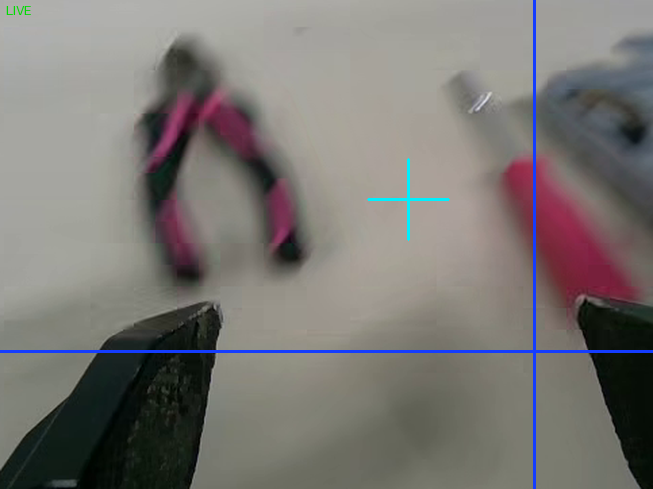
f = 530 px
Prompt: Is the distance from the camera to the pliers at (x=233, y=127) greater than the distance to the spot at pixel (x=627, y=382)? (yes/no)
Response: yes

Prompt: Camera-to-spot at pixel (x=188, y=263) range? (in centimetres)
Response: The camera is 16.7 cm from the spot at pixel (x=188, y=263).

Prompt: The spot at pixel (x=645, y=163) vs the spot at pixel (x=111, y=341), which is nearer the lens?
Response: It's the spot at pixel (x=111, y=341).

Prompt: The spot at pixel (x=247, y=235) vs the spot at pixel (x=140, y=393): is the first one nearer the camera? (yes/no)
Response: no

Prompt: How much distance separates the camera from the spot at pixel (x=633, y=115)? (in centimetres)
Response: About 25.5 cm.

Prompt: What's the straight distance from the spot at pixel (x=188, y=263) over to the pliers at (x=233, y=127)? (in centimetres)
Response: Around 6.9 cm, point to point.

